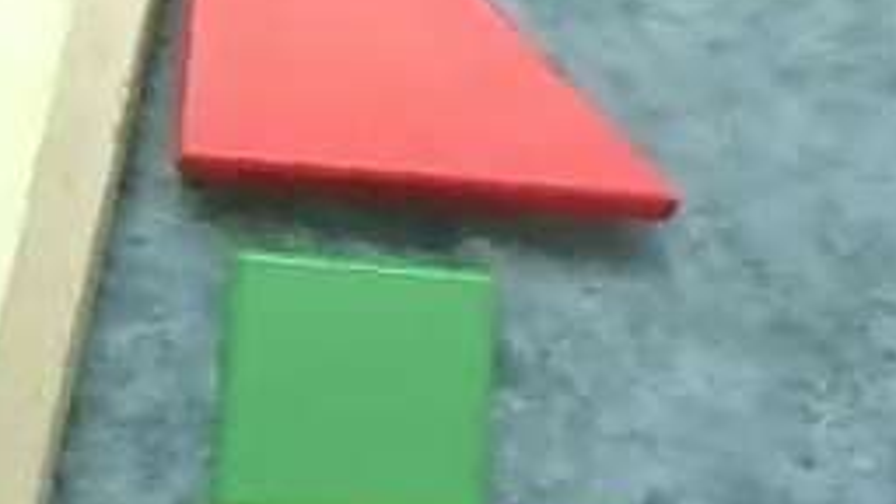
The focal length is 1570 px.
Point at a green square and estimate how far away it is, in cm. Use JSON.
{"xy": [358, 362], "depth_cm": 20.8}
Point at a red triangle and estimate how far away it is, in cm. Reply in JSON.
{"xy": [351, 64], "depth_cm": 21.7}
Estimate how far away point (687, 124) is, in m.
0.23
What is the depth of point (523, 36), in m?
0.23
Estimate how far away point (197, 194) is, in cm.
21.9
